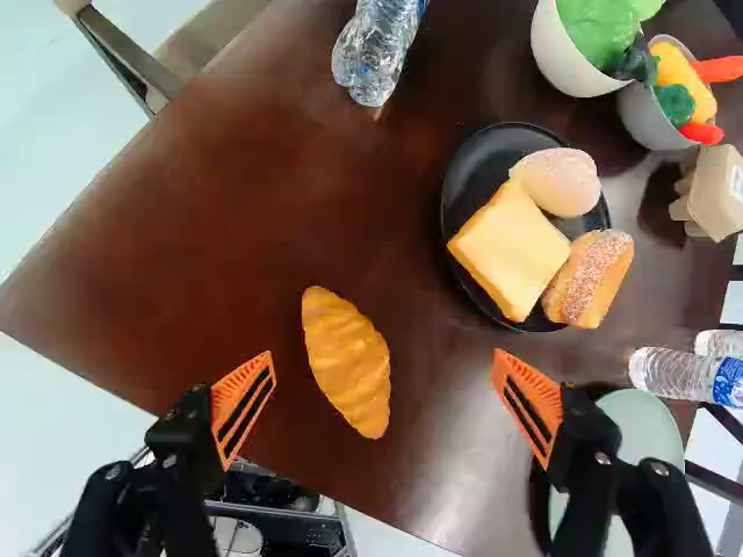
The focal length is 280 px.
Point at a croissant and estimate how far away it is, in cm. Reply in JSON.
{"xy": [348, 369], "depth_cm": 22.3}
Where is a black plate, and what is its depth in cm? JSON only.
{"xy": [470, 179], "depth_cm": 31.5}
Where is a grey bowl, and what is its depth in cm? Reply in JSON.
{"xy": [651, 122], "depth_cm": 36.5}
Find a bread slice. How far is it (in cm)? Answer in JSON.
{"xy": [507, 251], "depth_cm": 28.4}
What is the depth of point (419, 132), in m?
0.307
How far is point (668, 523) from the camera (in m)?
0.078
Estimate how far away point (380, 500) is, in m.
0.265
